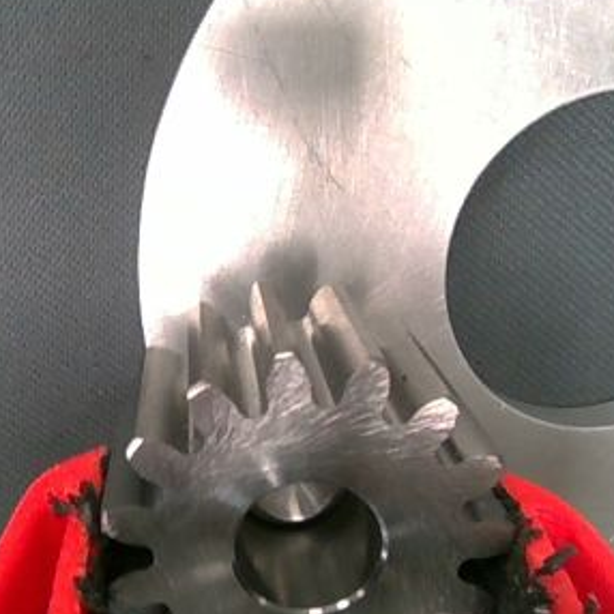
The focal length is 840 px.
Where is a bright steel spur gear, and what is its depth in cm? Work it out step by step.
Pixel: (318, 516)
Edge pixels: (154, 604), (446, 400)
Apparent size = √((446 - 154)² + (604 - 400)²) = 356 px
Physical size ≈ 3.6 cm
Depth = focal length · physical size / apparent size = 840 · 3.6 / 356 = 8.5 cm
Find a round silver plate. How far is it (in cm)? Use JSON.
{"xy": [428, 1], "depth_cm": 11.2}
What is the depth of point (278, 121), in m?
0.12
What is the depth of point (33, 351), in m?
0.13
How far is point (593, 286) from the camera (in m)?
0.13
